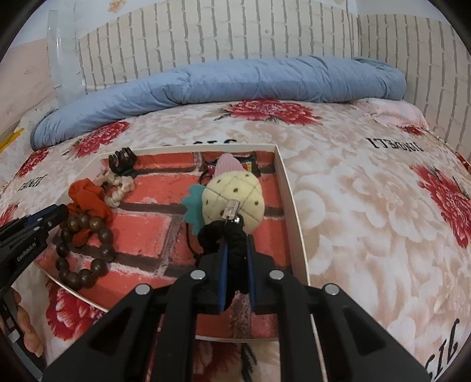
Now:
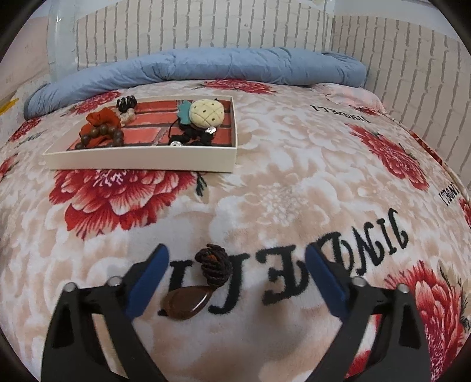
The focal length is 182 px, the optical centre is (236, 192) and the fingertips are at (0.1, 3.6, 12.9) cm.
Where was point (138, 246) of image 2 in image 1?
out of view
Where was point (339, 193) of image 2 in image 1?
[417, 326]
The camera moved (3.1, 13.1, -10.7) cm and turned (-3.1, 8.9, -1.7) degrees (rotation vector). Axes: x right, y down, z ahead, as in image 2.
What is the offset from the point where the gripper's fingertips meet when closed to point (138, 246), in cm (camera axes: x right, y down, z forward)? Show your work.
In image 1: out of view, so can't triangulate
Depth ≈ 13.7 cm
Right of the camera ≈ -8.5 cm
Down from the camera ≈ 4.7 cm
Offset = (right, down, depth) - fingertips = (-8.5, 4.7, 13.7) - (0.1, 3.6, 12.9) = (-8.6, 1.1, 0.8) cm
If I closed now, would that point be between the fingertips? no
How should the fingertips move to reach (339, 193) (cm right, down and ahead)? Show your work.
In image 1: (417, 326)
Lens distortion: too large to triangulate
Depth ≈ 20.0 cm
Right of the camera ≈ 12.8 cm
Down from the camera ≈ 0.1 cm
Offset = (right, down, depth) - fingertips = (12.8, 0.1, 20.0) - (0.1, 3.6, 12.9) = (12.7, -3.5, 7.1) cm
If I closed now, would that point be between the fingertips? no
